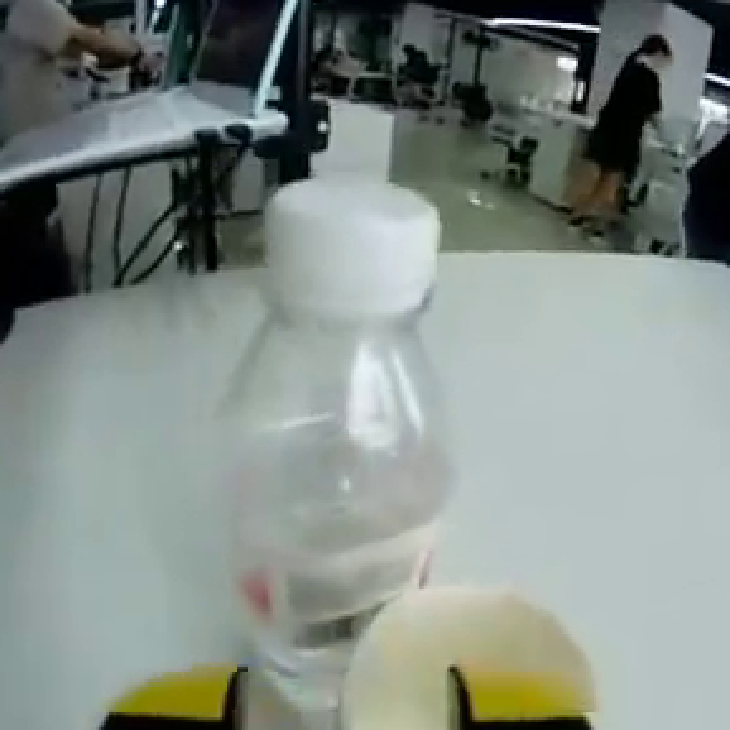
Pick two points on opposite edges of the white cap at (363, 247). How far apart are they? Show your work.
Actual size ≈ 3.1 cm
Edge pixels: (266, 247), (438, 247)
Apparent size = 438 − 266 = 172 px
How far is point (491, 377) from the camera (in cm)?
36.9
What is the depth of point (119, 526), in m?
0.25
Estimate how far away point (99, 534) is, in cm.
24.5
